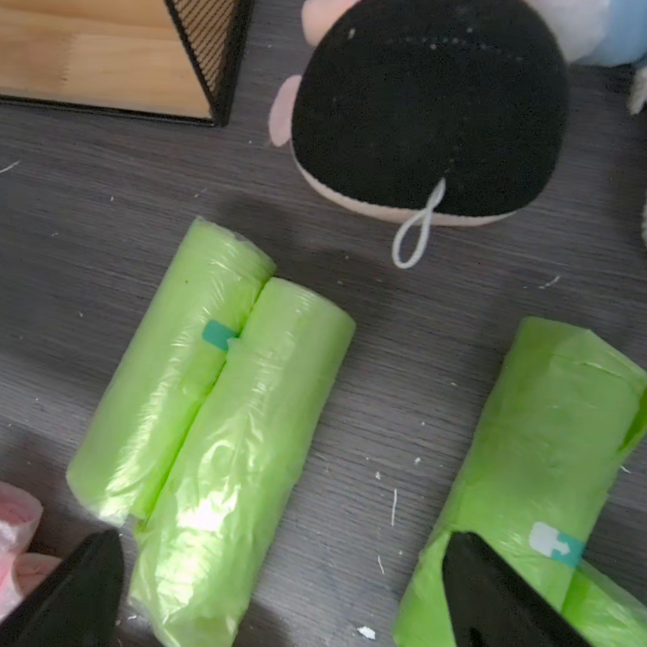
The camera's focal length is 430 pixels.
Q: Suppose the gripper picks items starting from the bottom of the frame and working up. Which of the lime green roll at (574, 407) or the small black-headed plush doll at (421, 118) does it pick first?
A: the lime green roll
Q: Of the gripper's right or left sides in the wrist camera view, which one lacks the small black-headed plush doll at (421, 118)?
A: left
Q: If a card slides sideways across the lens and the small black-headed plush doll at (421, 118) is still visible after the lime green roll at (574, 407) is hidden, which side did the card come from, right or left?
A: right
Q: In a y-up frame laid over the photo, is the y component of the offset vector from the lime green roll at (574, 407) toward the small black-headed plush doll at (421, 118) positive or negative?
A: positive
Q: Turned upside down by a half turn, would the image show the lime green roll at (574, 407) in its left half?
A: yes
